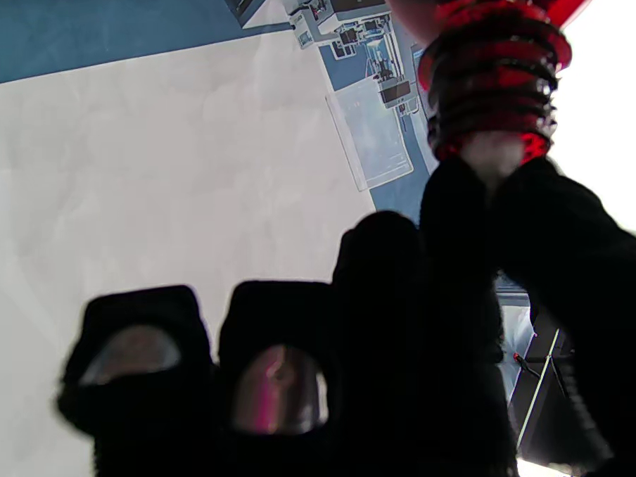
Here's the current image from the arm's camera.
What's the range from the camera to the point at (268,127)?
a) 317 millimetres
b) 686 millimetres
b
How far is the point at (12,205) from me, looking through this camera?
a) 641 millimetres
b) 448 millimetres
b
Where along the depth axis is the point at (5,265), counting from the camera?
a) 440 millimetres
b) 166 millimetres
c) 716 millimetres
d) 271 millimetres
a
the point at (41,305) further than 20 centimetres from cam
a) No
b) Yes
b
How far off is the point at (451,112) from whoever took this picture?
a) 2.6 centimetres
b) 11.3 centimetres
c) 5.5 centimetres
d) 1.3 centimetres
b
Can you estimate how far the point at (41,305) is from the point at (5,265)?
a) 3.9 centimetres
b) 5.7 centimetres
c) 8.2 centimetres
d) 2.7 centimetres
b
